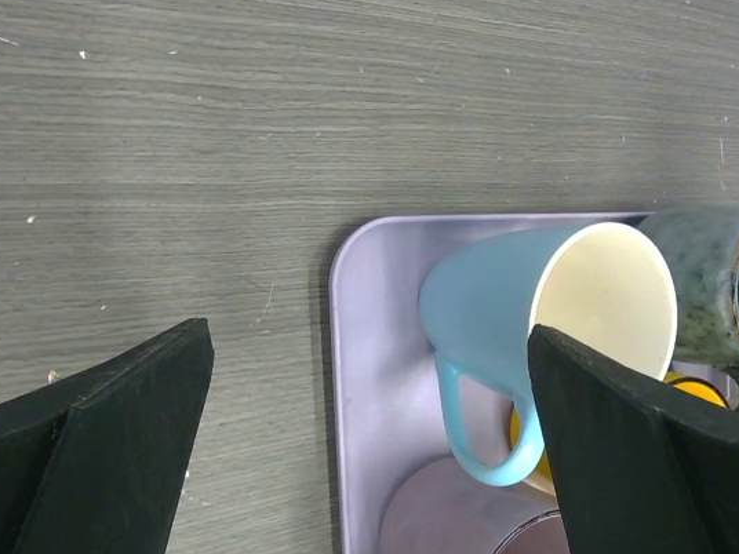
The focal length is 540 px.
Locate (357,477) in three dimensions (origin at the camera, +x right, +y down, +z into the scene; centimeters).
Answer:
(-0.6, 10.4, 28.1)

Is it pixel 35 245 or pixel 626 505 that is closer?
pixel 626 505

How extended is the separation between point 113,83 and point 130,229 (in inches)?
2.48

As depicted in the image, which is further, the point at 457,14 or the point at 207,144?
the point at 457,14

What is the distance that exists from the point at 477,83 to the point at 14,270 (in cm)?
25.0

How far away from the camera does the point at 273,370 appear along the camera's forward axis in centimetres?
26.4

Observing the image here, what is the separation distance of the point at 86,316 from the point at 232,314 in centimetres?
6.1

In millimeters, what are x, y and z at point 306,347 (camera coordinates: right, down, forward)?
(-31, 35, 271)

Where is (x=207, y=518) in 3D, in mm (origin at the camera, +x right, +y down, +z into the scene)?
(-76, 113, 253)

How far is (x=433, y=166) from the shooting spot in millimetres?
298

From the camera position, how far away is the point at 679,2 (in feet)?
1.24

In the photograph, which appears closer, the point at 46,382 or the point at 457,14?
the point at 46,382

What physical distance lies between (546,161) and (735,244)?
112 mm

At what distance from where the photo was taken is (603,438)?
0.10 m

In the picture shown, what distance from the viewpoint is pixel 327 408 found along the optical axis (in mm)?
277

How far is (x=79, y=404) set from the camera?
86 mm

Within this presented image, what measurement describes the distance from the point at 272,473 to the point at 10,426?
0.675ft

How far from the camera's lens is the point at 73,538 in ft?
0.27

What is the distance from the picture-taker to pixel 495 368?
0.22 meters

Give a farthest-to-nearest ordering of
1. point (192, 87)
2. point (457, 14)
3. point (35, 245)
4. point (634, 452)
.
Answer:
point (457, 14)
point (192, 87)
point (35, 245)
point (634, 452)

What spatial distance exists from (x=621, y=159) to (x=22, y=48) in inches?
13.42

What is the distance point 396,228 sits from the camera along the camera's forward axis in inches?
11.05

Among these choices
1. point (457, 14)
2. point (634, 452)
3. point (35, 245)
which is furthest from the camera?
point (457, 14)
